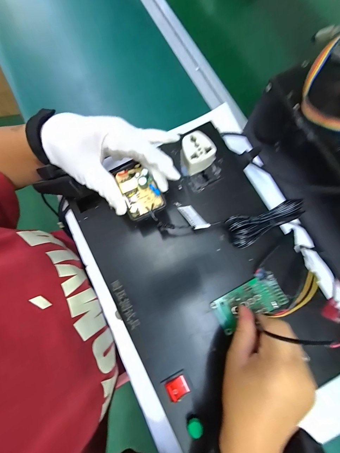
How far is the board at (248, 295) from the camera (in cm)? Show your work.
Endpoints: (218, 322), (278, 284)
Actual size ~ 8.1 cm
Size in pixels = sqrt((278 - 218)**2 + (322 - 284)**2) = 71 px
Focal length ~ 210 px
Distance = focal length * actual size / size in pixels = 210 * 8.1 / 71 = 24.0 cm
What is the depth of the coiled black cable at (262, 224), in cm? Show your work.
Endpoints: (228, 234), (305, 211)
Actual size ~ 9.5 cm
Size in pixels = sqrt((305 - 228)**2 + (234 - 211)**2) = 80 px
Distance = focal length * actual size / size in pixels = 210 * 9.5 / 80 = 24.9 cm
